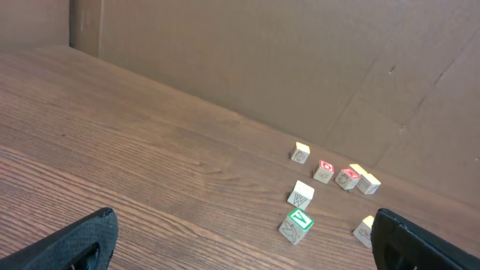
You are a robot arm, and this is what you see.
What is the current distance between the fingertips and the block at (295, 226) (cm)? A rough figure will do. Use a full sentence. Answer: Right now, the block at (295, 226) is 25 centimeters from the gripper tips.
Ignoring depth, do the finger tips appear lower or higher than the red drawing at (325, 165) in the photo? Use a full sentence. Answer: In the photo, the finger tips appear lower than the red drawing at (325, 165).
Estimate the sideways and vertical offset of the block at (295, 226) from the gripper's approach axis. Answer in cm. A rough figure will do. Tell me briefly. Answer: The gripper should go 7 centimeters right and 17 centimeters down.
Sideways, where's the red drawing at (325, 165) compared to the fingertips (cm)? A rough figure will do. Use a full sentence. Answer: Lining my fingers up with the red drawing at (325, 165) takes a sideways move of 17 centimeters right.
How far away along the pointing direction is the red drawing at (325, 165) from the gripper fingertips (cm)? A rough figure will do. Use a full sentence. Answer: Moving straight along its axis, the tool tip reaches the level of the red drawing at (325, 165) after 34 centimeters.
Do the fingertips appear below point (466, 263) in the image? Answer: No.
